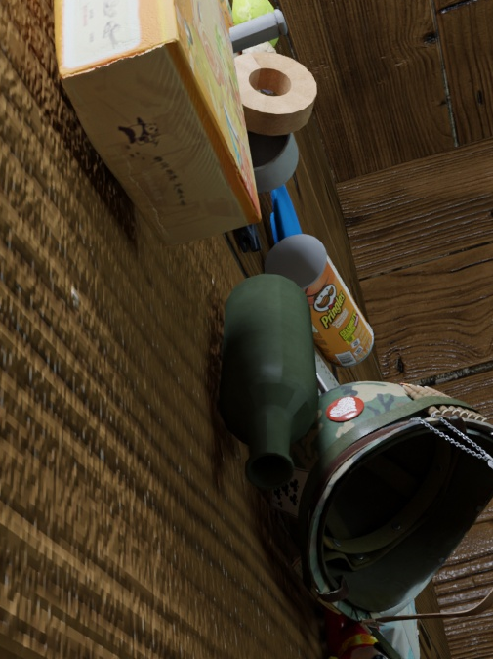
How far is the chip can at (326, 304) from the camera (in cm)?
110.7
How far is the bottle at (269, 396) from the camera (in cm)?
65.5
